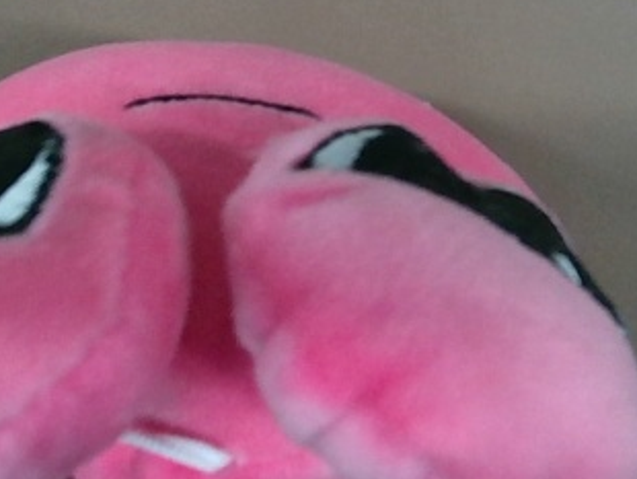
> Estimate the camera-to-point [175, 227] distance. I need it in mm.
114 mm
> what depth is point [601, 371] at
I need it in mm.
93 mm
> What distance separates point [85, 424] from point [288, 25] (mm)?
153 mm
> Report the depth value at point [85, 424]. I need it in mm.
96 mm
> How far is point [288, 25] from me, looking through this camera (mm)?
223 mm
